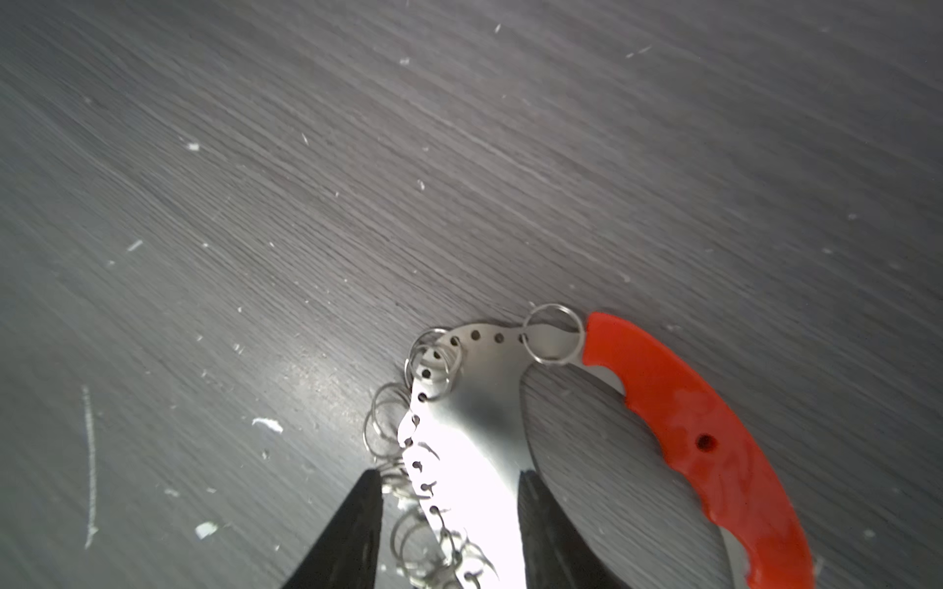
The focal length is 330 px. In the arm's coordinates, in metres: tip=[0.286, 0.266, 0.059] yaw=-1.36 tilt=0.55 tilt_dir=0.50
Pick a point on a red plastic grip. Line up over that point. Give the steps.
Red plastic grip: pixel (712, 450)
Spot straight below the gripper: (473, 435)
Error right in the image: about 0.088 m
Error up in the image: about 0.002 m
Image right, in the arm's axes = (cos(yaw), sin(yaw)) = (cos(-1.36), sin(-1.36)) = (0.209, -0.978)
Image up, in the arm's axes = (-sin(yaw), cos(yaw)) = (0.978, 0.209)
Move = error right * image right + error up * image up = 0.088 * (0.209, -0.978) + 0.002 * (0.978, 0.209) = (0.020, -0.086) m
Goal = tip + move = (0.286, 0.266) + (0.020, -0.086) = (0.306, 0.180) m
Length of the move = sqrt(0.020^2 + (-0.086)^2) = 0.088 m
Lined up before the move (within 0.02 m)? 0.088 >= 0.02, so no
